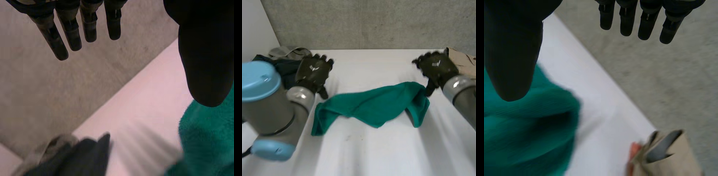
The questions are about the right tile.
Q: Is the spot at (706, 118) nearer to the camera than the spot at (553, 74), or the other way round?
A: the spot at (553, 74)
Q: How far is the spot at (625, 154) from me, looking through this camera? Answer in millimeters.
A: approx. 375 mm
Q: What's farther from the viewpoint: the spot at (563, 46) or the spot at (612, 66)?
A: the spot at (612, 66)
